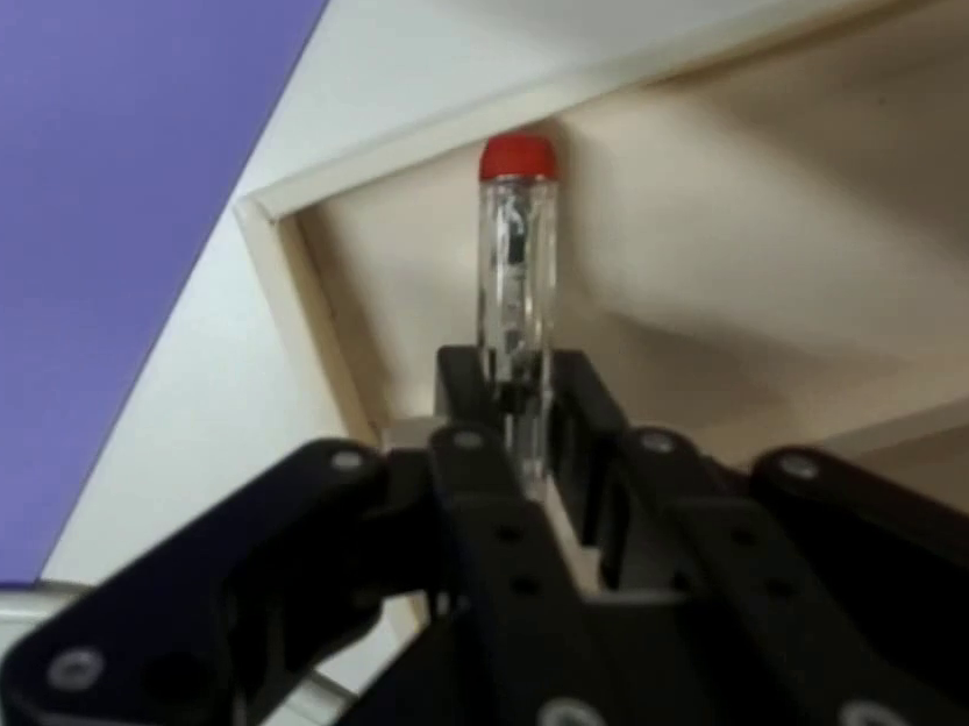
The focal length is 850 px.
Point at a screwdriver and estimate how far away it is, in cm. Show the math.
Location: (518, 249)
Endpoints: (478, 313), (553, 315)
Span in the image = √((553 - 478)² + (315 - 313)²) = 75 px
Actual span ≈ 1.5 cm
Distance from the camera = focal length · actual span / span in the image = 850 · 1.5 / 75 = 17.0 cm
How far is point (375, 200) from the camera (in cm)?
19.8
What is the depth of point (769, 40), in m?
0.186
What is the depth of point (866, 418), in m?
0.200
